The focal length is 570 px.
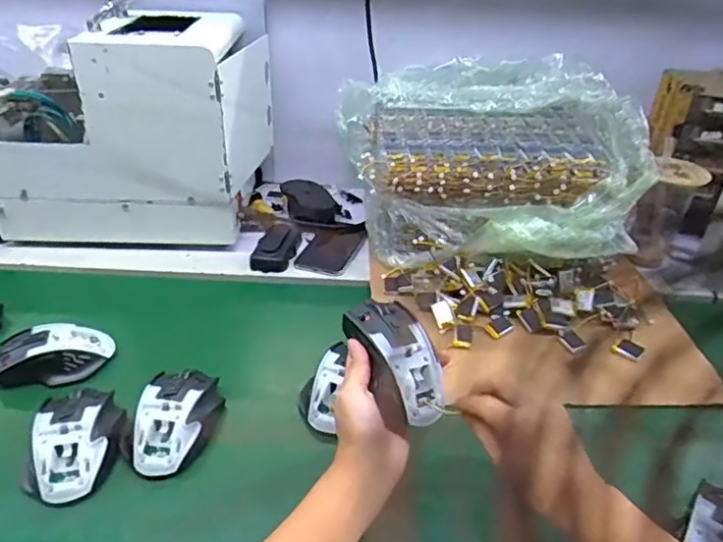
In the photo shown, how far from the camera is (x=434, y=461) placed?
578 mm

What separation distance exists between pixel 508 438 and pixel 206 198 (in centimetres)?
51.7

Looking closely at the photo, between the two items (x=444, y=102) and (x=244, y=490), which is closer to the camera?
(x=244, y=490)

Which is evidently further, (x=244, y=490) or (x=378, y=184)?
(x=378, y=184)

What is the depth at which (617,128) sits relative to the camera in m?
0.760

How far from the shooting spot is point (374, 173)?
705 millimetres

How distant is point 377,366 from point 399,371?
18mm

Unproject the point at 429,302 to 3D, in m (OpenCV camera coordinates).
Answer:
(0.083, 0.039, 0.695)

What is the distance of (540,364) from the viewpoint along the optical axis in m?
0.648

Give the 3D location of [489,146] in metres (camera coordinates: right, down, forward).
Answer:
(0.166, -0.161, 0.738)

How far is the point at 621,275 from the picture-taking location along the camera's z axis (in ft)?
2.468

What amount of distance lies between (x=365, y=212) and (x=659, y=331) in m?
0.454

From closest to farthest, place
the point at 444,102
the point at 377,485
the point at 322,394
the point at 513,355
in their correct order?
the point at 377,485
the point at 322,394
the point at 513,355
the point at 444,102

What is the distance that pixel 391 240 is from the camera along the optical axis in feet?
2.578

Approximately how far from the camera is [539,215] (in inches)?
27.12

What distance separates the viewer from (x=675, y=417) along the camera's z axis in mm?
561

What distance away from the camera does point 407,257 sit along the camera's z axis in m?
0.760

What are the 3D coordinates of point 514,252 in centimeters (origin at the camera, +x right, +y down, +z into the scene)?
(18.9, -2.2, 70.3)

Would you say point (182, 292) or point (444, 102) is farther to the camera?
point (444, 102)

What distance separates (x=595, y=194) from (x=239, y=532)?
53.6 centimetres

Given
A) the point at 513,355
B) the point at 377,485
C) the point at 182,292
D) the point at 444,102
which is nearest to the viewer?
the point at 377,485

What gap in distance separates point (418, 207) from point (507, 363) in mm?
217
